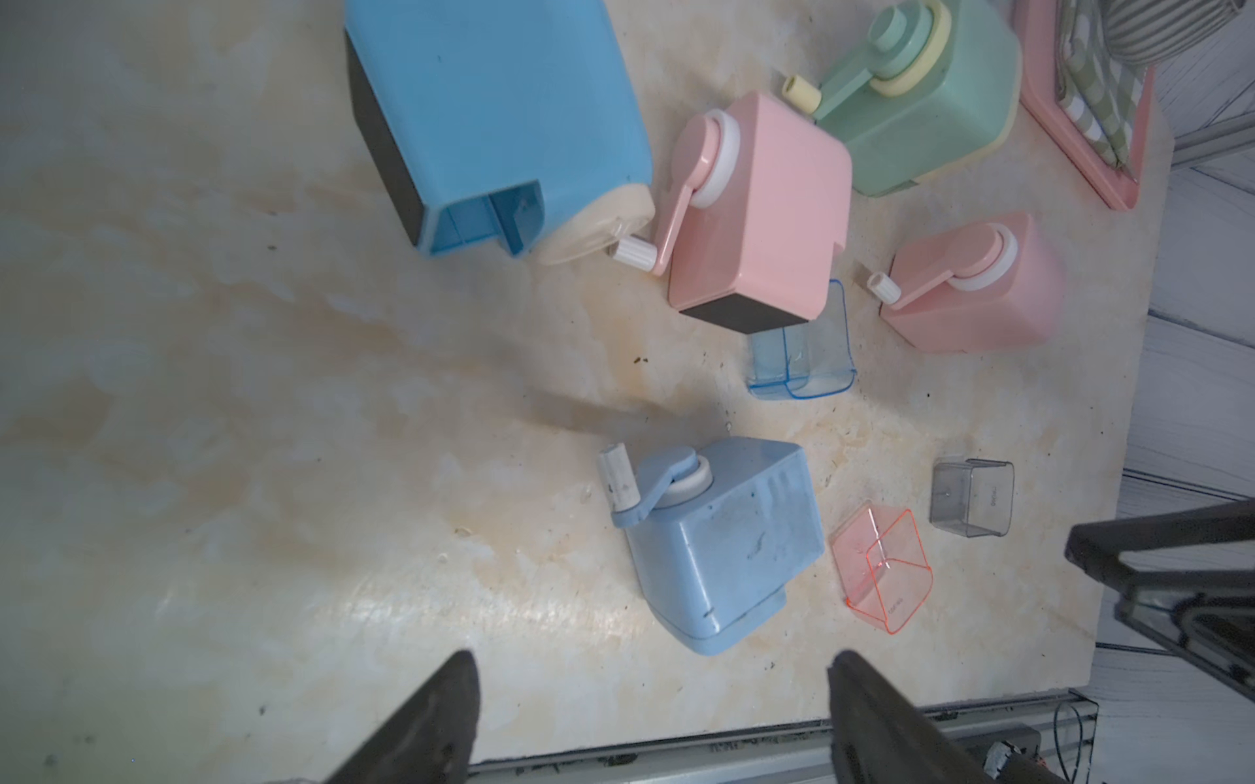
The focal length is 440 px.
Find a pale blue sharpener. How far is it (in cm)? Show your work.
Location: (726, 543)
Opposite edges: (692, 448), (764, 622)
Size in pixels = √((764 − 692)² + (622 − 448)²) = 188 px
Physical size ≈ 7.2 cm
Depth = focal length × physical size ÷ size in pixels = 440 × 7.2 ÷ 188 = 16.9 cm
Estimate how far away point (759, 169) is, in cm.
16.6
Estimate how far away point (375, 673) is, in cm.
15.7
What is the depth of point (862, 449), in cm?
29.1
